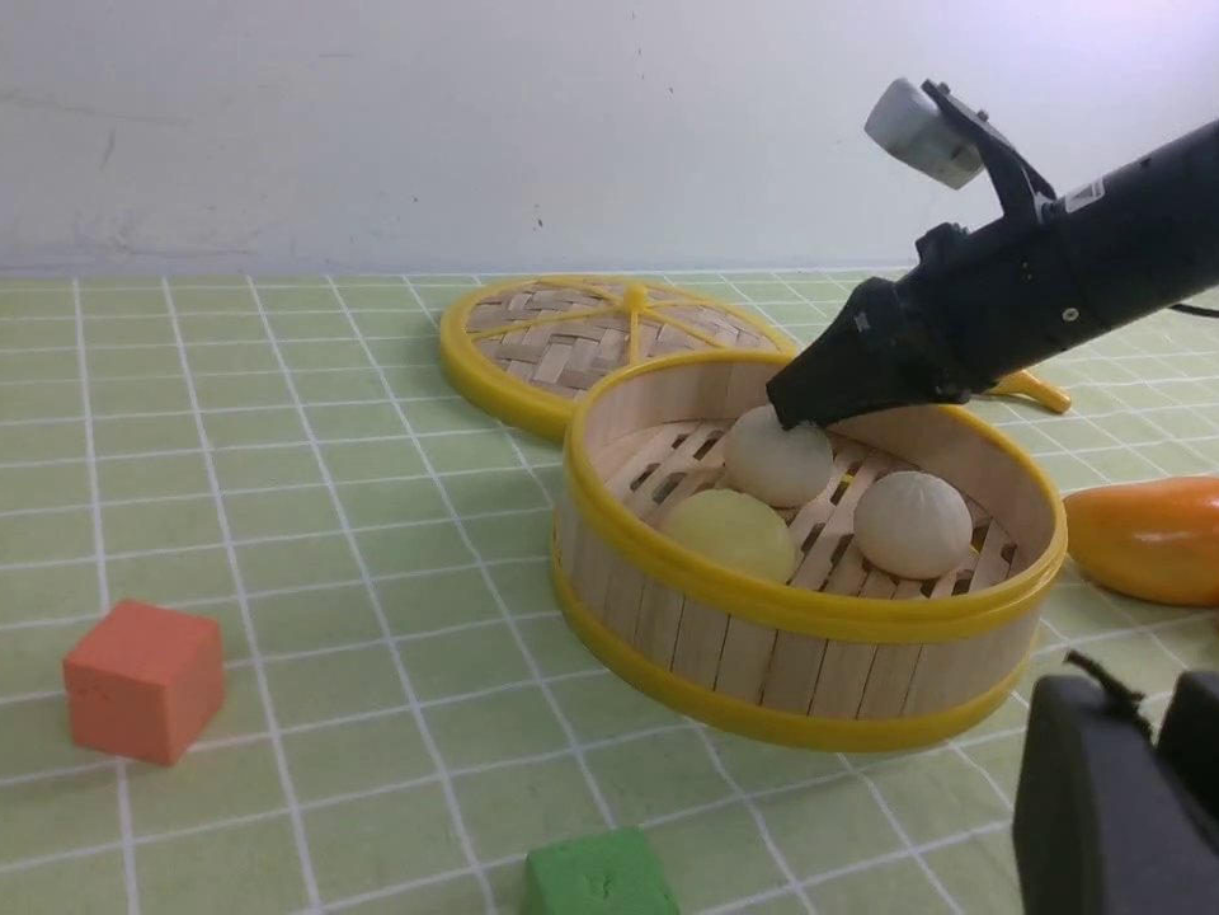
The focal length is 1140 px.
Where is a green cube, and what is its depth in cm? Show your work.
Position in the image: (597, 872)
Opposite edges: (527, 871), (662, 871)
Apparent size = 662 - 527 = 135 px
True size ≈ 3.8 cm
Distance from the camera = focal length * true size / apparent size = 1140 * 3.8 / 135 = 32.1 cm
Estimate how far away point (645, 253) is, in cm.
86.9
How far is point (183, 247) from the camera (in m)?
0.71
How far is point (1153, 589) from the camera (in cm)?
54.9
